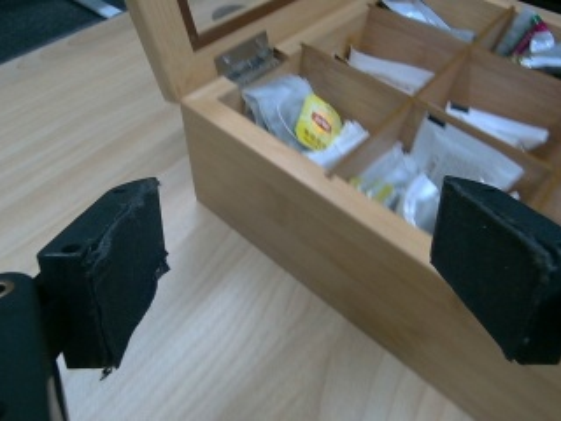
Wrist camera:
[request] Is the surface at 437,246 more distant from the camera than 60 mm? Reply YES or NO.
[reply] YES
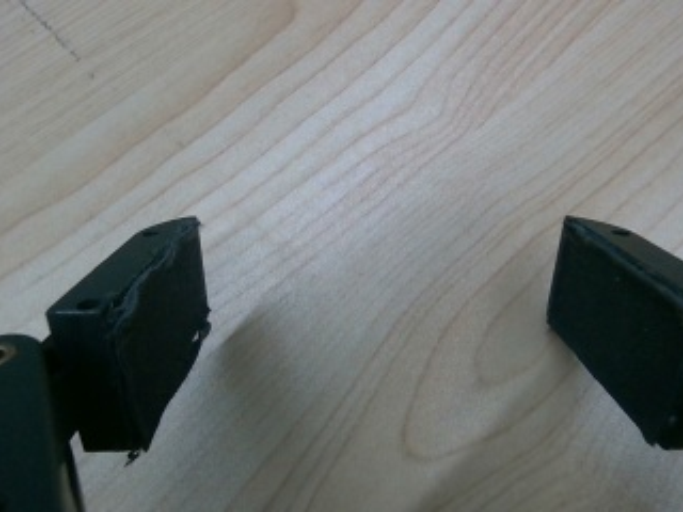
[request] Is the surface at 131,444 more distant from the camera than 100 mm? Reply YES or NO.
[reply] NO
